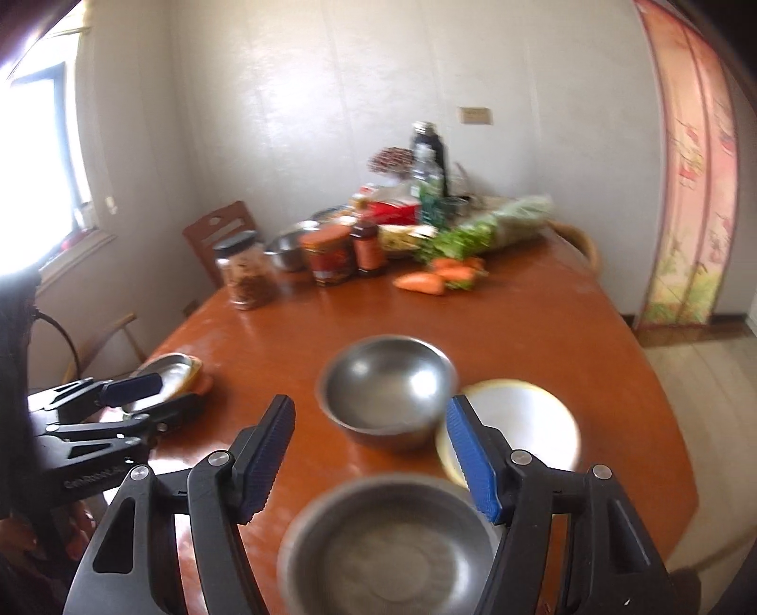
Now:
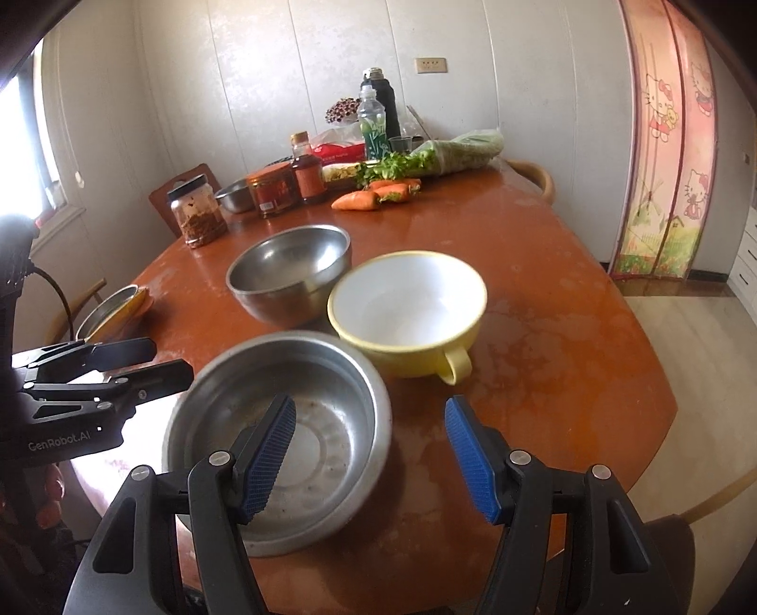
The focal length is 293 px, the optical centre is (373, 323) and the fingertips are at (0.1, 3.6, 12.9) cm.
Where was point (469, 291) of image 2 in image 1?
[559, 426]
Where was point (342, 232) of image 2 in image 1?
[436, 350]
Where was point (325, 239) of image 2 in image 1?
[420, 357]
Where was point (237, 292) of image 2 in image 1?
[335, 419]
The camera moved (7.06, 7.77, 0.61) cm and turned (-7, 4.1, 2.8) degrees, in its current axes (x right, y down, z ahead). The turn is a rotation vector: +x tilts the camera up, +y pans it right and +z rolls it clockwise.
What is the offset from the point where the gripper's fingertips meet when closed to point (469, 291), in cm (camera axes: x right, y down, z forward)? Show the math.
Same point in image 1: (559, 426)
Lens distortion: too large to triangulate
Depth by eye ≈ 20.7 cm
Right of the camera ≈ 7.1 cm
Down from the camera ≈ -2.4 cm
Offset = (right, down, depth) − fingertips = (7.1, -2.4, 20.7) − (0.1, 3.6, 12.9) = (7.0, -6.0, 7.8) cm
Would the fingertips close on that exact spot? no
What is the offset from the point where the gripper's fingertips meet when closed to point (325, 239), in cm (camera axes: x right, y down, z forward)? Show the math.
Same point in image 1: (420, 357)
Lens distortion: small
Corrected for the turn = (420, 357) rotated by (7, -4.1, -2.8) degrees = (399, 319)
Disparity in y = 319 − 239 = 80 px
Pixels from centre = 319 − 323 = -4 px
Depth = (focal length × move down − pixels from centre × move ahead) / disparity = (293 × 7.77 − (-4) × 0.61) / 80 = (2276.61 − (-2.44)) / 80 = 2279.05 / 80 = 28.5 cm
Right of the camera ≈ -4.8 cm
Down from the camera ≈ -8.5 cm
Offset = (right, down, depth) − fingertips = (-4.8, -8.5, 28.5) − (0.1, 3.6, 12.9) = (-4.9, -12.1, 15.6) cm
Would the fingertips close on that exact spot? no
